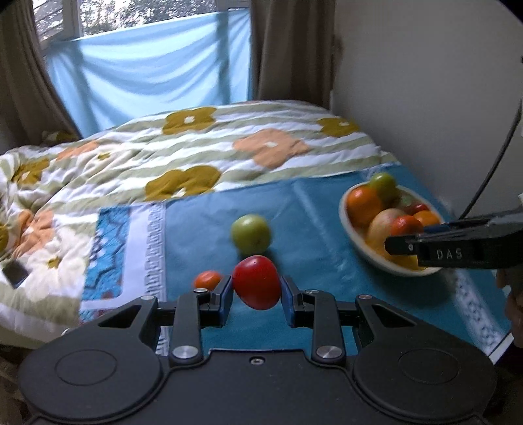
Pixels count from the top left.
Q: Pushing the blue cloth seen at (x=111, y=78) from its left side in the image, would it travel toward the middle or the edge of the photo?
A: The middle.
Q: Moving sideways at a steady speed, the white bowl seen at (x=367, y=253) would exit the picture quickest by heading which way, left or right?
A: Right.
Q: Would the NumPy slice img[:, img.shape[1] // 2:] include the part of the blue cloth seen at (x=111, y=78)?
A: No.
